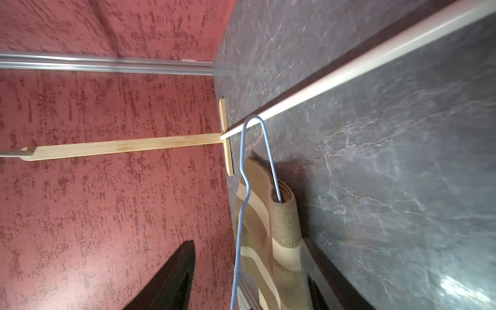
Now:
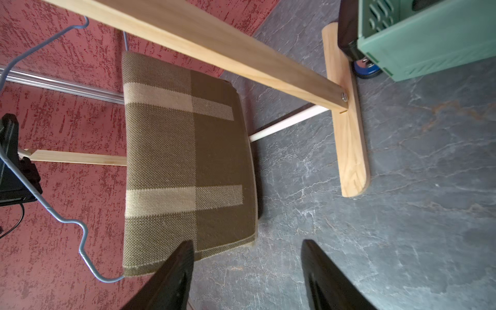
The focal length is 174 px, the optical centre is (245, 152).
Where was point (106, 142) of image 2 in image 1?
[122, 122]
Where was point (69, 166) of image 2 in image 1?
[91, 157]
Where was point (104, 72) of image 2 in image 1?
[88, 30]
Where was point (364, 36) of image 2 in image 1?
out of view
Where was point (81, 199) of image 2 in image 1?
[112, 190]
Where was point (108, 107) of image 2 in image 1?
[114, 79]
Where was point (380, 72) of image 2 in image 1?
out of view
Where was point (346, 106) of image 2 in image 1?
out of view
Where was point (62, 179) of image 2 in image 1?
[88, 171]
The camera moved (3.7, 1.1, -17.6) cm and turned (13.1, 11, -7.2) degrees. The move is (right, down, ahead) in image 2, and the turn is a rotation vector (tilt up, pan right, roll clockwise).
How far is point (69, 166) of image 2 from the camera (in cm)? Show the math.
Match in image 1: (91, 157)
Lens distortion: small
Without the rotation = (91, 157) rotated by (-13.1, -11, 7.2) degrees = (11, 177)
Parallax in x = 11 − 69 = -58 px
Pixels from centre = 11 − 245 = -234 px
Depth = (focal length × move right − pixels from centre × move ahead) ÷ parallax = (174 × 3.7 − (-234) × (-17.6)) ÷ (-58) = (643.8 − 4118.4) ÷ (-58) = -3474.6 ÷ (-58) = 59.9 cm
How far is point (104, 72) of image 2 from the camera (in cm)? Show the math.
Match in image 1: (88, 30)
Lens distortion: small, but non-square pixels can throw off triangulation
Depth by eye ≈ 59.4 cm
